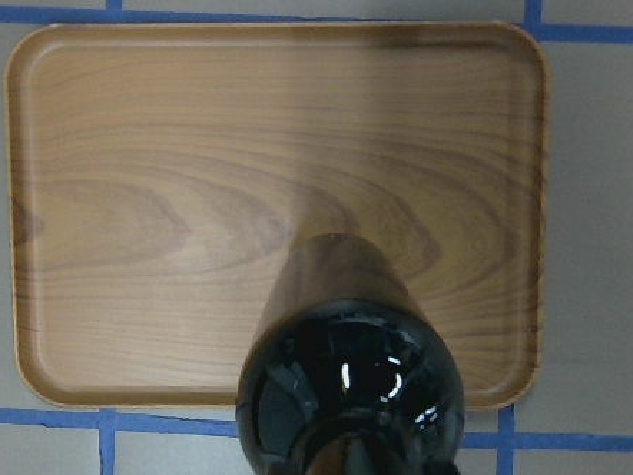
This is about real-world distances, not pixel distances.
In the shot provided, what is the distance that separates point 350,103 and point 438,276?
0.115 meters

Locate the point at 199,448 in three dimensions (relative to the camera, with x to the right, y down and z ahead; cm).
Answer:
(-7.2, 13.0, 40.3)

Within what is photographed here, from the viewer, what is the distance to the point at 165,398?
0.400m

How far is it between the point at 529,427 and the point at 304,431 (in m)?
0.257

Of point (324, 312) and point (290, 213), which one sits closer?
point (324, 312)

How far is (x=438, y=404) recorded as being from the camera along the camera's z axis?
20.1 cm

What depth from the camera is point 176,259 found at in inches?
15.57

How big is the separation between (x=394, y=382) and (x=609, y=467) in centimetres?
27.7

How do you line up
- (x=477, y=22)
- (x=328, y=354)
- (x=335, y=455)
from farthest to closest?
1. (x=477, y=22)
2. (x=328, y=354)
3. (x=335, y=455)

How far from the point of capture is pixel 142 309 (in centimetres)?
39.8

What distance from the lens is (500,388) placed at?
0.394m

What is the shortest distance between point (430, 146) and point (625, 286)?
0.472ft

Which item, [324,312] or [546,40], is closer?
[324,312]

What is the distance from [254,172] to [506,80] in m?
0.155

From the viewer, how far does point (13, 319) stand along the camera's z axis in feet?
1.304

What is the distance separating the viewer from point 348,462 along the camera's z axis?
0.156m

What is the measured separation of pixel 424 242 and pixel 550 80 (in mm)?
117

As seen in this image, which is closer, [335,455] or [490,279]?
[335,455]

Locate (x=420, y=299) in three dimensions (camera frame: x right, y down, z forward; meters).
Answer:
(0.062, 0.037, 0.394)

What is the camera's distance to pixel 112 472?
0.405 metres

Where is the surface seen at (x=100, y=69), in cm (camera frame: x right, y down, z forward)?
(-12.6, -9.8, 39.1)

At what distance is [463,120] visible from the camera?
1.276 feet

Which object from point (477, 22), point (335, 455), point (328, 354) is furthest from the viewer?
point (477, 22)
